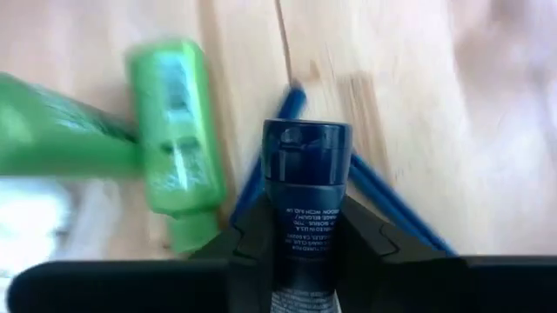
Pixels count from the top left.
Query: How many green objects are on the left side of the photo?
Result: There are two green objects on the left.
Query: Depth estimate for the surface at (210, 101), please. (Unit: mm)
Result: 153 millimetres
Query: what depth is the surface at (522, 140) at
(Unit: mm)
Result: 140 millimetres
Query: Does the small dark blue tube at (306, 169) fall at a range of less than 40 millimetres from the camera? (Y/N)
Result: N
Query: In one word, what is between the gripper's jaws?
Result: Tube
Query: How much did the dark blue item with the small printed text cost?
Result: Can't tell from the photo.
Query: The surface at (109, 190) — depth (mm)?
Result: 152 millimetres
